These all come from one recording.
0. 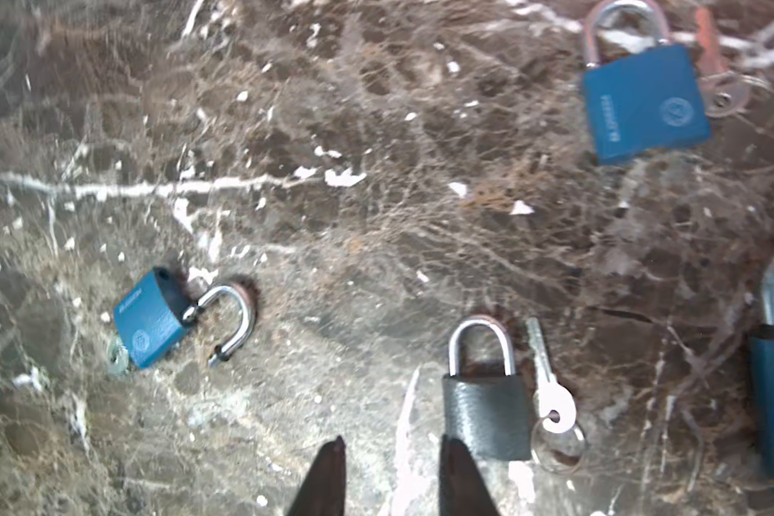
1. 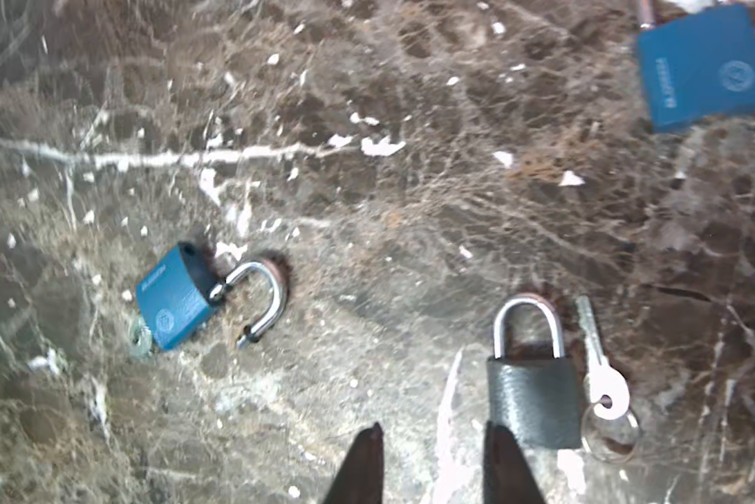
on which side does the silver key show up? right
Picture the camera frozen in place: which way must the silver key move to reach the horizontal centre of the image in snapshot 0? left
